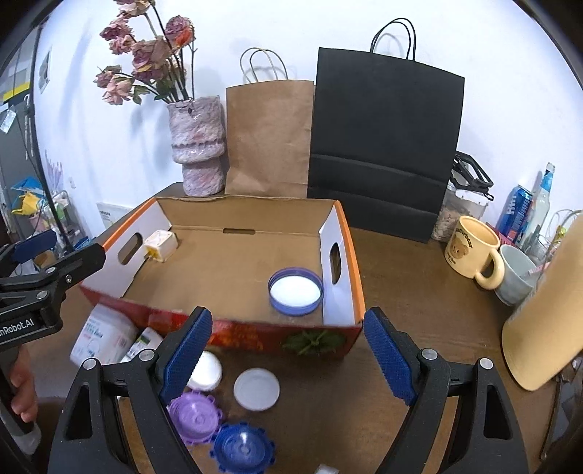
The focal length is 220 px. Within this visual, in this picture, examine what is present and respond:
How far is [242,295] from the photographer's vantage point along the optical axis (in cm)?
27.3

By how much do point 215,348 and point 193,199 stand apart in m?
0.25

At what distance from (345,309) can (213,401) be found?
14.7 centimetres

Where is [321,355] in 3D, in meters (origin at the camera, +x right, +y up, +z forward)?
(0.033, -0.108, 0.202)

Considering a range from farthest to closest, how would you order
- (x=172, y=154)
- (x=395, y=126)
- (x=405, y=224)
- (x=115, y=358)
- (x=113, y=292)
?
1. (x=172, y=154)
2. (x=405, y=224)
3. (x=395, y=126)
4. (x=113, y=292)
5. (x=115, y=358)

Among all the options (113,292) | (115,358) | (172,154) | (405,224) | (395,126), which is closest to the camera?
(115,358)

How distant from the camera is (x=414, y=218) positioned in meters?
0.36

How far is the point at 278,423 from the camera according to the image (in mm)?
154

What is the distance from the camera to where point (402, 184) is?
0.34 metres

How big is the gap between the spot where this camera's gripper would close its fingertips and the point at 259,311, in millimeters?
137

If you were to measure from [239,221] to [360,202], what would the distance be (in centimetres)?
21.5

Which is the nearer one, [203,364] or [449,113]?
[203,364]

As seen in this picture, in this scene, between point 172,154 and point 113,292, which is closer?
point 113,292

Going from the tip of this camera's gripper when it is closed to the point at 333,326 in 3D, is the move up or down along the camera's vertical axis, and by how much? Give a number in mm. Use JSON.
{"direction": "down", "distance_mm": 26}

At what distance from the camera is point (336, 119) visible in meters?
0.32

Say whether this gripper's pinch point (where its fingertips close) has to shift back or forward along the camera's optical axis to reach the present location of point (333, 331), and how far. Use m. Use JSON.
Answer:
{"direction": "forward", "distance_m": 0.038}

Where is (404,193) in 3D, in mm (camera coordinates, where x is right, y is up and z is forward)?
(202, 93, 345)

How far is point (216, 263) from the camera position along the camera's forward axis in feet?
1.05

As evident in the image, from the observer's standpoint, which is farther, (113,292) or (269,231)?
(269,231)

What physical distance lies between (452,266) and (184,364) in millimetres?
411

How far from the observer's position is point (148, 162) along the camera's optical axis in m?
0.62

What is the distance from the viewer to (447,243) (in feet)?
1.23

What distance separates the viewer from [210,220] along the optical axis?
378 mm

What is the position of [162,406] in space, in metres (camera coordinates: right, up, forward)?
(-0.038, -0.048, 0.047)

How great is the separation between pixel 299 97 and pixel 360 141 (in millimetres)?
149

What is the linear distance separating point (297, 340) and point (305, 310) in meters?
0.07

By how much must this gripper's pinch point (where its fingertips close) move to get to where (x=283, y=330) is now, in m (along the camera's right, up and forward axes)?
(-0.005, -0.031, 0.041)
